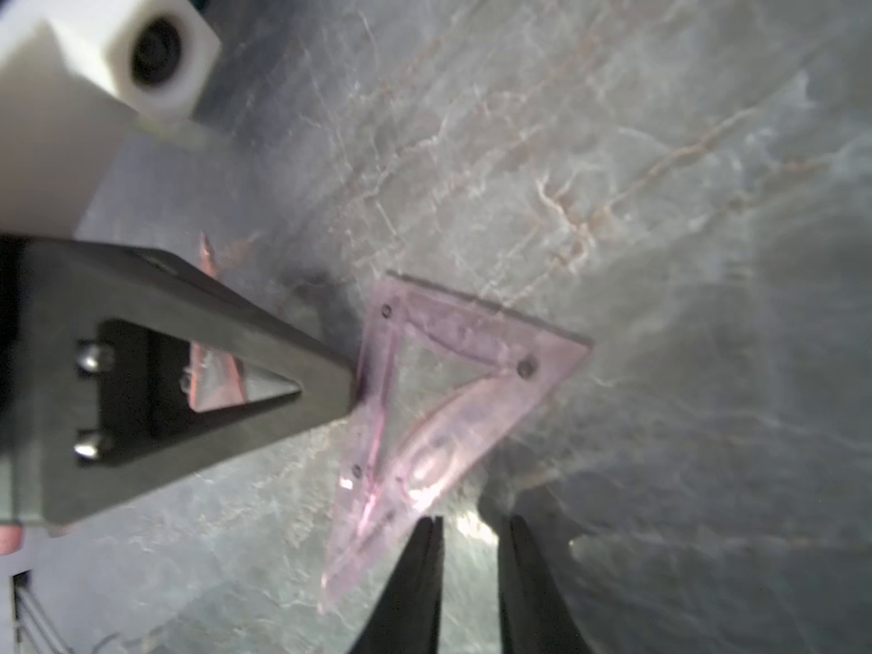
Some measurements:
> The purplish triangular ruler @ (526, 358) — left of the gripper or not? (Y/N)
N
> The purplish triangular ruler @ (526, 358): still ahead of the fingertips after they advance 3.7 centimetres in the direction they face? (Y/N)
N
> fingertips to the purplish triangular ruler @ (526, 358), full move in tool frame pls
1.5 centimetres to the right, then 3.8 centimetres up, then 2.0 centimetres forward
